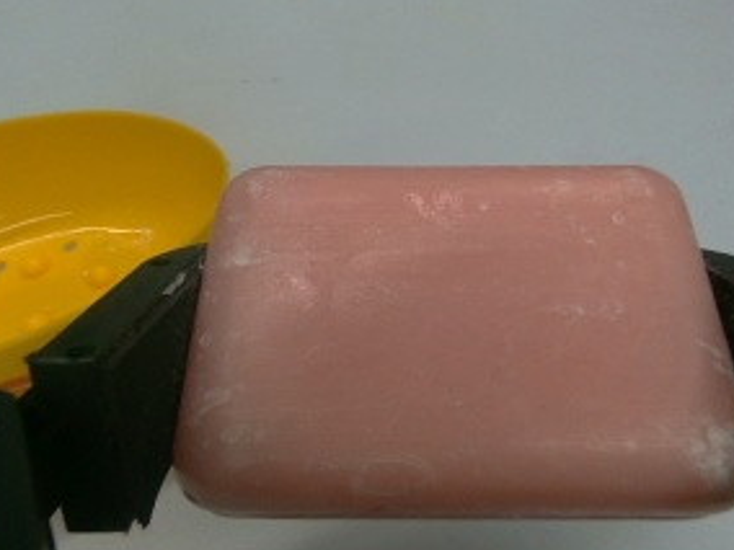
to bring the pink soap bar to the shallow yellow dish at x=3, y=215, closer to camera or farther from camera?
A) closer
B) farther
B

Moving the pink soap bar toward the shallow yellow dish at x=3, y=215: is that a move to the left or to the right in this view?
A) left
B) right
A

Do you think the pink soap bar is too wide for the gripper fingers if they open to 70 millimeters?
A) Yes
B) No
B

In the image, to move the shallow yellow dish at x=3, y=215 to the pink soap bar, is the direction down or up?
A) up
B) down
B

